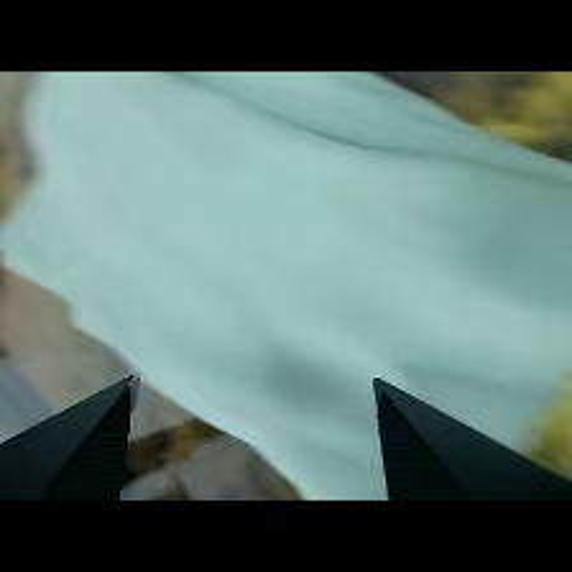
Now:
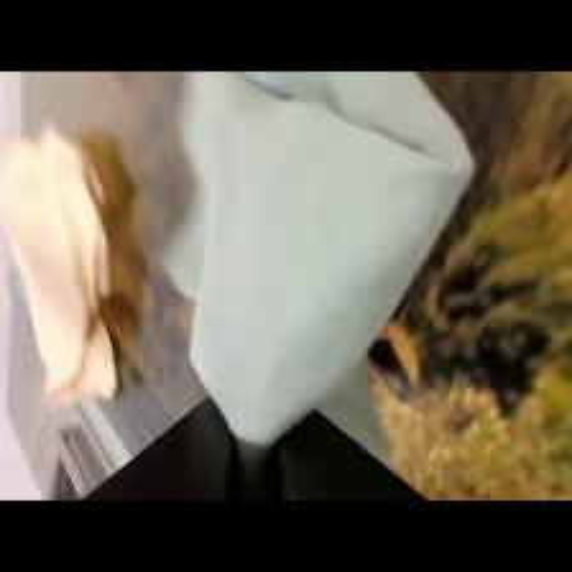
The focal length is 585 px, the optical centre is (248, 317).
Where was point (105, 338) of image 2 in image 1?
out of view
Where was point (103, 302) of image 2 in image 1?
out of view
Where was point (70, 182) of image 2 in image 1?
out of view
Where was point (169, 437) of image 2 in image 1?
on the gripper
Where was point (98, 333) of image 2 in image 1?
out of view
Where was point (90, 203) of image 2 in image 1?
out of view
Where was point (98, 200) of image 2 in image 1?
out of view
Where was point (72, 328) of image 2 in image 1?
out of view
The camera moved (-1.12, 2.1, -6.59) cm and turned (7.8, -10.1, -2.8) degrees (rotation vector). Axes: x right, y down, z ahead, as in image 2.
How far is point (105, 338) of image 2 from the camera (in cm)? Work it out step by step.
Same point in image 1: out of view, so can't triangulate
Estimated depth ~ 70.2 cm
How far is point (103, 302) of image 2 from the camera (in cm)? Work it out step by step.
Same point in image 1: out of view, so can't triangulate
Estimated depth ~ 68.6 cm
